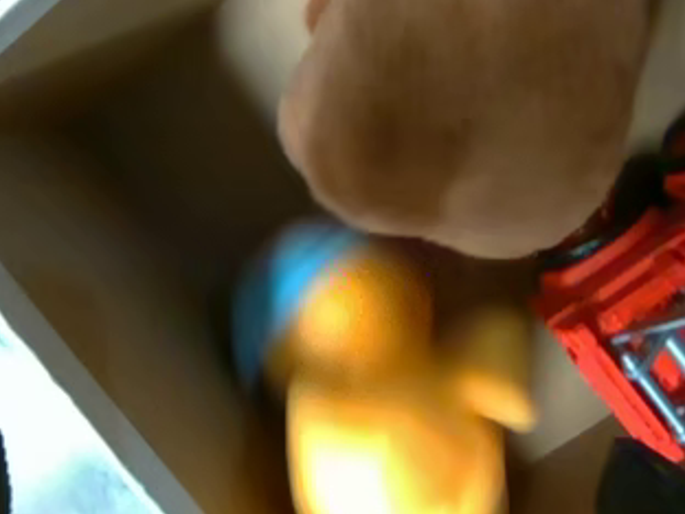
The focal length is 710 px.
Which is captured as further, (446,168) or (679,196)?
(679,196)

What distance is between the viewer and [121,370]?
0.15 metres

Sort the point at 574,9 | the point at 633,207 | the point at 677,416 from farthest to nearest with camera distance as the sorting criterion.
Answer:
the point at 633,207 > the point at 677,416 > the point at 574,9

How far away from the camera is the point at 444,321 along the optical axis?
213mm

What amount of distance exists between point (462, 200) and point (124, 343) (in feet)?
0.27

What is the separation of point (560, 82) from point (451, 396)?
0.09 metres

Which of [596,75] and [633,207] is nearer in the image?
[596,75]

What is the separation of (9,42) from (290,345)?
10.6 centimetres

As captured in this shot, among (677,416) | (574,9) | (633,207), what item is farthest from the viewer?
(633,207)

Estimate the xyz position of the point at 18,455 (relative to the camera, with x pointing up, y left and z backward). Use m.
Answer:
(-0.072, 0.117, -0.251)

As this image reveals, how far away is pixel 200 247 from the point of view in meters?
0.23

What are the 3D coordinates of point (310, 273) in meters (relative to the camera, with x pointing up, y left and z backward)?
(-0.004, 0.009, -0.199)

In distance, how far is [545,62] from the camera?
14.9 centimetres

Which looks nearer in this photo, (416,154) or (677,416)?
(416,154)

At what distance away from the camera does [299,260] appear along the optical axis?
20.2 centimetres

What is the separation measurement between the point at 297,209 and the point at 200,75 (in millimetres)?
52

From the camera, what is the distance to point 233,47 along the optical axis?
0.713ft

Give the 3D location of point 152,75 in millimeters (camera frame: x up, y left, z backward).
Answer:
(57, 60, -219)

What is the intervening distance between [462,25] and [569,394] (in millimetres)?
141

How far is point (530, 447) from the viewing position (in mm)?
243

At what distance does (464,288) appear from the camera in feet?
0.73

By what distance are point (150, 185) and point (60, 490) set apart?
0.12 meters

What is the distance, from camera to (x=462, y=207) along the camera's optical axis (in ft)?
0.52
